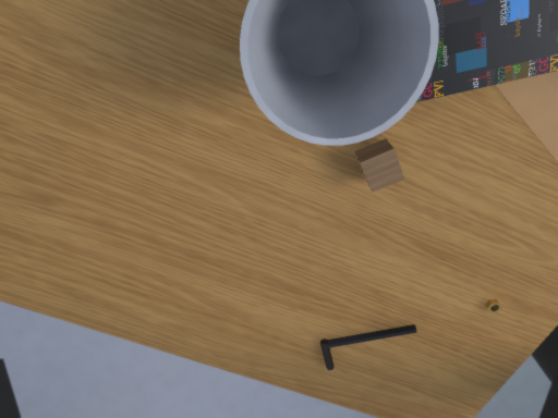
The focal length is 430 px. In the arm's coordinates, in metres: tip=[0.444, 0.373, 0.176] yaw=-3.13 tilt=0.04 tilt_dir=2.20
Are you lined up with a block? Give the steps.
Block: at (379, 164)
Spot straight below the gripper: (277, 131)
Gap right in the picture ~ 0.063 m
Gap up in the picture ~ -0.013 m
Picture right, in the arm's axes = (cos(yaw), sin(yaw)) = (cos(-3.13), sin(-3.13)) = (-1.000, -0.012)
Picture up, in the arm's axes = (-sin(yaw), cos(yaw)) = (0.012, -1.000)
Move = gap right * picture right + gap up * picture up = 0.063 * (-1.000, -0.012) + (-0.013) * (0.012, -1.000) = (-0.063, 0.012) m
Goal = tip + move = (0.444, 0.373) + (-0.063, 0.012) = (0.381, 0.385) m
Length of the move = sqrt((-0.063)**2 + 0.012**2) = 0.064 m
Lined up (within 0.02 m)? 0.064 >= 0.02, so no
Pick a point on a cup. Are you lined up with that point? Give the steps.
Cup: at (337, 63)
Spot straight below the gripper: (277, 131)
Gap right in the picture ~ 0.035 m
Gap up in the picture ~ 0.044 m
Picture right, in the arm's axes = (cos(yaw), sin(yaw)) = (cos(-3.13), sin(-3.13)) = (-1.000, -0.012)
Picture up, in the arm's axes = (-sin(yaw), cos(yaw)) = (0.012, -1.000)
Move = gap right * picture right + gap up * picture up = 0.035 * (-1.000, -0.012) + 0.044 * (0.012, -1.000) = (-0.034, -0.044) m
Goal = tip + move = (0.444, 0.373) + (-0.034, -0.044) = (0.410, 0.329) m
Length of the move = sqrt((-0.034)**2 + (-0.044)**2) = 0.056 m
Lined up (within 0.02 m)? 0.056 >= 0.02, so no
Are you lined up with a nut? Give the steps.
Nut: at (495, 307)
Spot straight below the gripper: (277, 131)
Gap right in the picture ~ 0.172 m
Gap up in the picture ~ -0.135 m
Picture right, in the arm's axes = (cos(yaw), sin(yaw)) = (cos(-3.13), sin(-3.13)) = (-1.000, -0.012)
Picture up, in the arm's axes = (-sin(yaw), cos(yaw)) = (0.012, -1.000)
Move = gap right * picture right + gap up * picture up = 0.172 * (-1.000, -0.012) + (-0.135) * (0.012, -1.000) = (-0.174, 0.133) m
Goal = tip + move = (0.444, 0.373) + (-0.174, 0.133) = (0.270, 0.506) m
Length of the move = sqrt((-0.174)**2 + 0.133**2) = 0.219 m
Lined up (within 0.02 m)? 0.219 >= 0.02, so no
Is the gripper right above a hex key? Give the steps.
Hex key: at (361, 339)
Spot straight below the gripper: (277, 131)
Gap right in the picture ~ 0.070 m
Gap up in the picture ~ -0.165 m
Picture right, in the arm's axes = (cos(yaw), sin(yaw)) = (cos(-3.13), sin(-3.13)) = (-1.000, -0.012)
Picture up, in the arm's axes = (-sin(yaw), cos(yaw)) = (0.012, -1.000)
Move = gap right * picture right + gap up * picture up = 0.070 * (-1.000, -0.012) + (-0.165) * (0.012, -1.000) = (-0.072, 0.164) m
Goal = tip + move = (0.444, 0.373) + (-0.072, 0.164) = (0.372, 0.537) m
Length of the move = sqrt((-0.072)**2 + 0.164**2) = 0.179 m
Lined up (within 0.02 m)? 0.179 >= 0.02, so no
